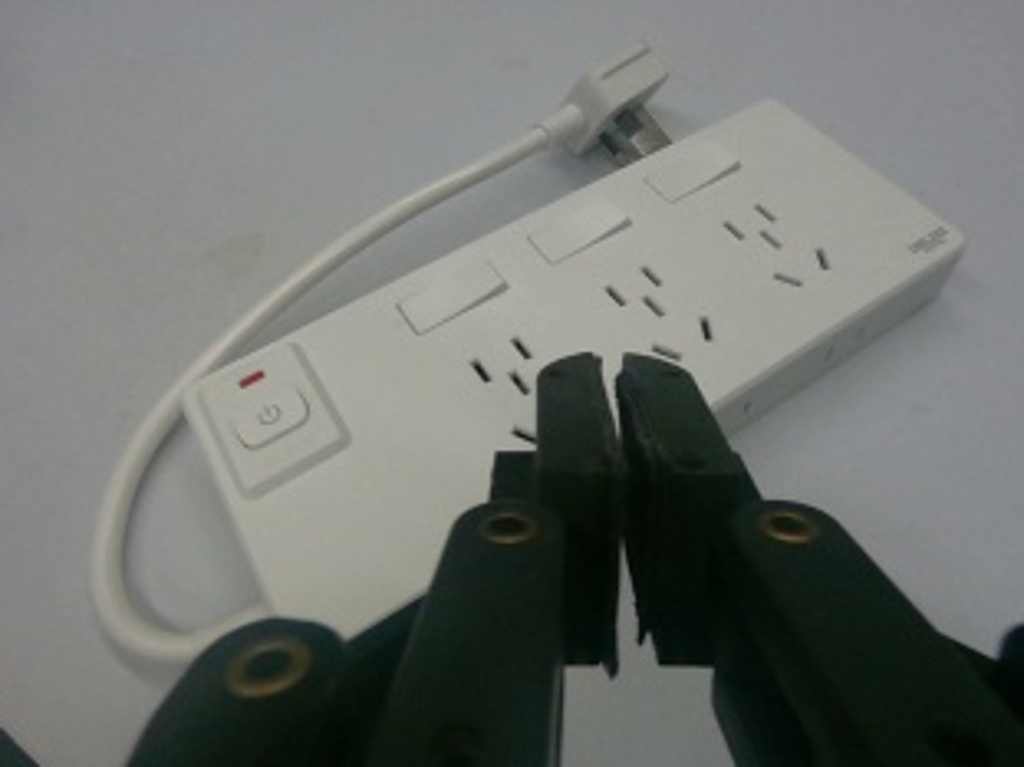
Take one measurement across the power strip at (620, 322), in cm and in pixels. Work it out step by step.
Real size ≈ 21.0 cm
Edges: (239, 527), (884, 182)
Size in pixels = √((884 - 239)² + (527 - 182)²) = 731 px
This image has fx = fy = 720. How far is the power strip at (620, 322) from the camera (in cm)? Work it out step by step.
Depth = focal length × real size / size in pixels = 720 × 21.0 / 731 = 20.7 cm
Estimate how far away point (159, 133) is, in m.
0.29
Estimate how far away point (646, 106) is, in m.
0.29
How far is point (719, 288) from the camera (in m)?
0.20
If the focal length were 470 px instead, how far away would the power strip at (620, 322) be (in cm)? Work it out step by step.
Depth = focal length × real size / size in pixels = 470 × 21.0 / 731 = 13.5 cm
